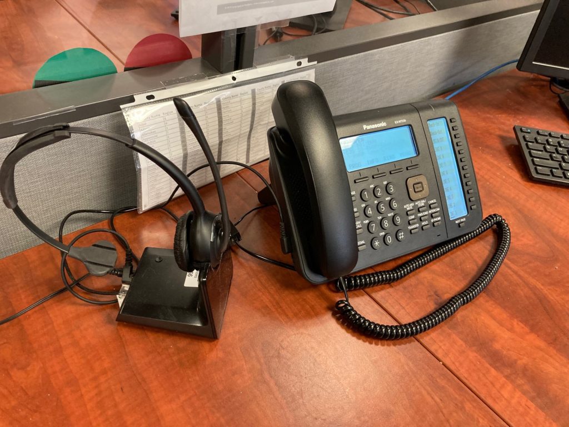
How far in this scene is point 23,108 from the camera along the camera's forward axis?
53cm

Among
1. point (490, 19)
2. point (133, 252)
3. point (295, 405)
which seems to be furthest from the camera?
point (490, 19)

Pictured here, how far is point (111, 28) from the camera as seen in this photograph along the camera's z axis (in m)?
0.83

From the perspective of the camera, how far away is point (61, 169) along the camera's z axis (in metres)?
0.59

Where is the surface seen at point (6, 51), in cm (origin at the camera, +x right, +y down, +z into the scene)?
(-47, -27, 77)

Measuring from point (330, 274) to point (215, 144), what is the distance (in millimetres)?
278

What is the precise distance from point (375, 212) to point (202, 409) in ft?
1.11

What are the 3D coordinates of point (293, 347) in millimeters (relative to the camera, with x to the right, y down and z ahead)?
(12, 169, 567)

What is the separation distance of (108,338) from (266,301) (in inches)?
8.0

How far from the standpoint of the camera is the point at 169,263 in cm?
60

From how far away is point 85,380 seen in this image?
507 mm

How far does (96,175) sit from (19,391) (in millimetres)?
285

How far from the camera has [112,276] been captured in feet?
2.00

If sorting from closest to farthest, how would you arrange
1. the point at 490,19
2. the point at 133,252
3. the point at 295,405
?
1. the point at 295,405
2. the point at 133,252
3. the point at 490,19

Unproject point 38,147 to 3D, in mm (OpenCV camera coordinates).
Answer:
(-209, -56, 383)

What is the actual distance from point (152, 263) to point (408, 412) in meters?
0.37

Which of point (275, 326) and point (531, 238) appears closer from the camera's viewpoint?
point (275, 326)

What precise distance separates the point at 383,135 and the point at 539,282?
1.08 ft

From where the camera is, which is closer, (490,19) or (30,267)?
(30,267)

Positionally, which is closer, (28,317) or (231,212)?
(28,317)

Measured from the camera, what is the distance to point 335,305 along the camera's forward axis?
0.62 m

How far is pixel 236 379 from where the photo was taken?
0.53 m

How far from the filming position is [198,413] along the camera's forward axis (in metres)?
0.50
